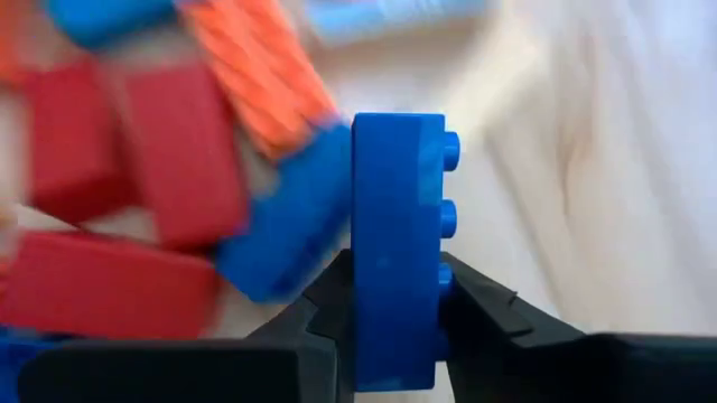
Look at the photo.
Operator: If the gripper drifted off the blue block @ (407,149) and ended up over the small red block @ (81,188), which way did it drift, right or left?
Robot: left
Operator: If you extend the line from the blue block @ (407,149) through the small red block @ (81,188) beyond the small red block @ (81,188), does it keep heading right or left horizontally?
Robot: left
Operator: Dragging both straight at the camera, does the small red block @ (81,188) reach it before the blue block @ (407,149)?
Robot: no
